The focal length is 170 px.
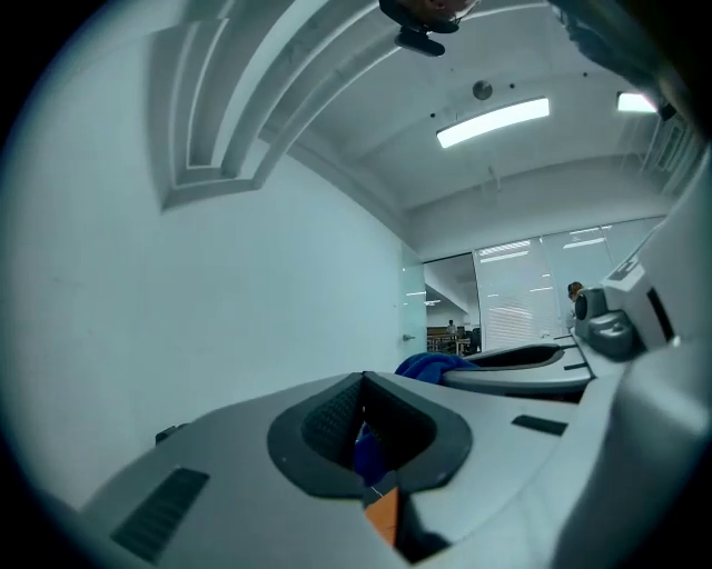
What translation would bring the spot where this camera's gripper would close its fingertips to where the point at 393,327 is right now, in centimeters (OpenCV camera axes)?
(40.1, 41.1, 179.8)

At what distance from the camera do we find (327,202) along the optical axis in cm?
149.6

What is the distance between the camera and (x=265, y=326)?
92.7 cm

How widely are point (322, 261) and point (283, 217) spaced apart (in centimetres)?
45.9

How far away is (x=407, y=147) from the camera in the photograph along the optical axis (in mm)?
1767

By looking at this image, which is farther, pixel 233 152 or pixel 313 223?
pixel 313 223

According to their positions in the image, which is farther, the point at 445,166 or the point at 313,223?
the point at 445,166

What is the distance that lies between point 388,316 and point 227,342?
1.55 metres

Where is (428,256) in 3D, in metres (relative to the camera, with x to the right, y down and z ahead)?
(1.196, -0.536, 2.693)

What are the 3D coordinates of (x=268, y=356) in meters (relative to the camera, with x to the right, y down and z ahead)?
(-0.542, 0.416, 0.905)

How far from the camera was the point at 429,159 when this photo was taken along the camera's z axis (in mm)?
1875

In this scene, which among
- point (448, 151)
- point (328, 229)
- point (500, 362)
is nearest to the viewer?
point (500, 362)

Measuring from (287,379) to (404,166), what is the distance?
2.80 meters

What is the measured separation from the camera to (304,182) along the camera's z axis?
4.392ft

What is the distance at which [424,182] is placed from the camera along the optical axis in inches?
88.95

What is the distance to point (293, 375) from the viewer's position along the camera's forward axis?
0.99 metres

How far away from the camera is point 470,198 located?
7.243 feet

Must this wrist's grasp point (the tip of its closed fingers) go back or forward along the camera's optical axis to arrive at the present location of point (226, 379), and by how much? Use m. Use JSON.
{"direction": "forward", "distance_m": 0.590}

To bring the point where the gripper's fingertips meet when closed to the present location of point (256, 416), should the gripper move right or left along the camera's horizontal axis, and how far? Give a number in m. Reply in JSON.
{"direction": "left", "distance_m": 0.051}

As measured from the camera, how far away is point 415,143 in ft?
5.59

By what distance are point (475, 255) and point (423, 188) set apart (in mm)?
1342

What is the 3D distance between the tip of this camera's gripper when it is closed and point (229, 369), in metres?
1.02

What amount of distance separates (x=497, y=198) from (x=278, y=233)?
9.754 feet

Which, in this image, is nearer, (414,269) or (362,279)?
(362,279)

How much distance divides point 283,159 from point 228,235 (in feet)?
2.98

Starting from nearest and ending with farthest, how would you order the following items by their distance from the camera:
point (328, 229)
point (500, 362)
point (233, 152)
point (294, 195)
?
point (500, 362), point (233, 152), point (294, 195), point (328, 229)

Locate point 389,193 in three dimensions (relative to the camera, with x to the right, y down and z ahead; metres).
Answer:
(0.505, -1.501, 2.448)
